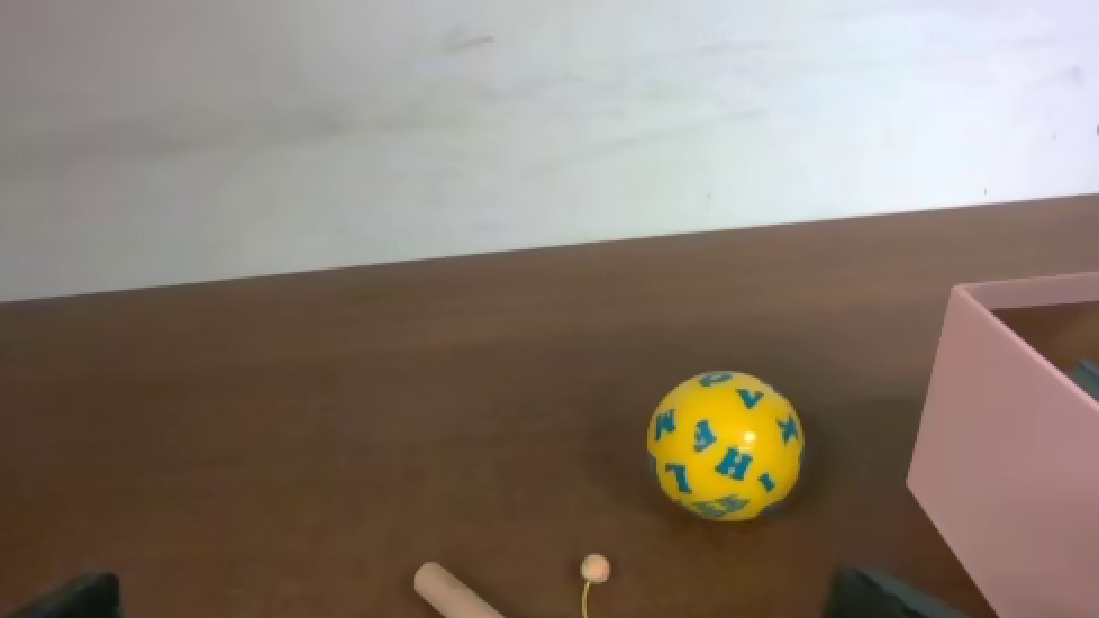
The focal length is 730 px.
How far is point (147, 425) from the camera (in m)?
0.47
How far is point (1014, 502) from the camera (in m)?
0.27
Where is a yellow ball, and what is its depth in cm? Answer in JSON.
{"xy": [722, 439], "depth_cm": 31.4}
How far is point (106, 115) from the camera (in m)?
0.60
